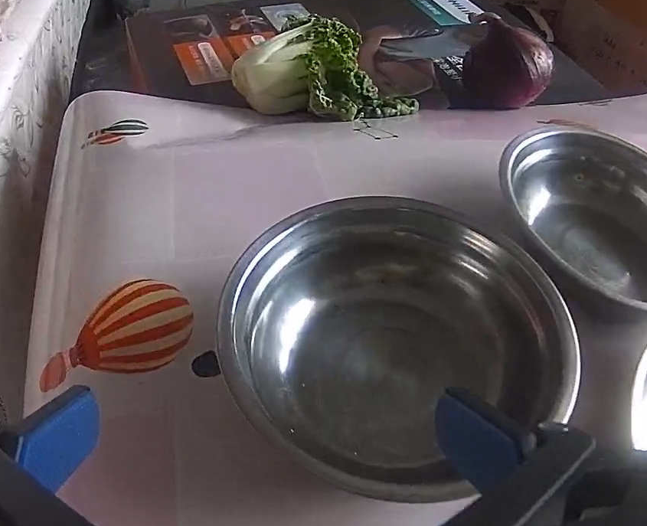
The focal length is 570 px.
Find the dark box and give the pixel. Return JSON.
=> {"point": [186, 44]}
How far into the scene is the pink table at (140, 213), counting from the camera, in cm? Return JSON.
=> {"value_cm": 35.5}
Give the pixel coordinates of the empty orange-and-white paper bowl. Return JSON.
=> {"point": null}
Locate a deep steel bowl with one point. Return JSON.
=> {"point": [397, 343]}
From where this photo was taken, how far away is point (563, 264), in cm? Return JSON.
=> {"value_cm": 29.2}
